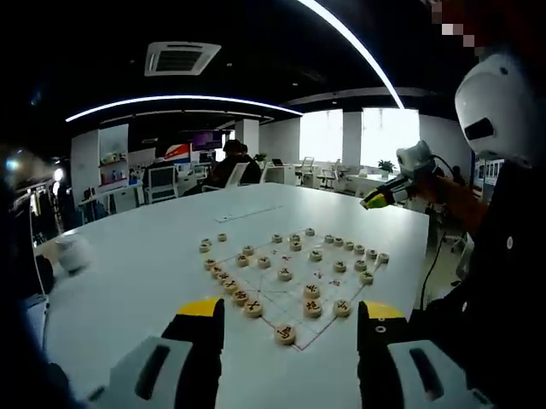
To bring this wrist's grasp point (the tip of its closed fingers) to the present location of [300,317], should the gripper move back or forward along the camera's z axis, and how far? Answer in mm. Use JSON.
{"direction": "forward", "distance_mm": 101}

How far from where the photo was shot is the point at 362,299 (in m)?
0.252

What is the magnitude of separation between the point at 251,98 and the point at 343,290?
4886 mm

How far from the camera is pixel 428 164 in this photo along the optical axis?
0.277 m

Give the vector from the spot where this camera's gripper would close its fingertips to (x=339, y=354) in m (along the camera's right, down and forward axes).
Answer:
(0.067, 0.110, 0.039)

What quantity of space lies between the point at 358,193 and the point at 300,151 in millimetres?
3547

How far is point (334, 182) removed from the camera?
4559 millimetres

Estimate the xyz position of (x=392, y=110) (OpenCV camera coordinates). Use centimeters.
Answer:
(264.0, -272.5, 328.2)

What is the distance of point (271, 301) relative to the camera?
0.843 ft

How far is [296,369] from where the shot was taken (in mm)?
148

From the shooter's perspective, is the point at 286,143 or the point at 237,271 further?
the point at 286,143

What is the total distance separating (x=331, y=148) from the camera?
15.417 ft

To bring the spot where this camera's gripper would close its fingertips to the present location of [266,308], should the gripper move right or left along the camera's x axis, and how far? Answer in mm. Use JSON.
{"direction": "left", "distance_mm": 26}

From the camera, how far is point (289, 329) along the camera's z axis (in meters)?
0.194

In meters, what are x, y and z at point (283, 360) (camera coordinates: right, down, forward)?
(-0.003, 0.162, 0.159)

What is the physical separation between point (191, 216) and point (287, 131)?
5681 mm

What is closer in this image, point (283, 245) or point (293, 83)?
point (283, 245)

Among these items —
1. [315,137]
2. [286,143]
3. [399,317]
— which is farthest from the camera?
[286,143]

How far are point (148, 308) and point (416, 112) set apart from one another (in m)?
5.073

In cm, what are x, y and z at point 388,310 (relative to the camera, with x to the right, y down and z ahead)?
(6.1, 5.4, 8.4)

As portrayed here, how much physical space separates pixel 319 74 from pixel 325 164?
2.571 metres

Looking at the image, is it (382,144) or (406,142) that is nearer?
(406,142)

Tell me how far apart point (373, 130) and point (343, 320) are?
483.5cm

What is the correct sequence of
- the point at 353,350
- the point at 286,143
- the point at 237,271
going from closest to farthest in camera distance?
the point at 353,350, the point at 237,271, the point at 286,143

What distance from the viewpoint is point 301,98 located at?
394.5cm

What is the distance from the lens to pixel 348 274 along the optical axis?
0.317 meters

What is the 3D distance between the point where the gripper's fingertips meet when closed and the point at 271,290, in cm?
17.0
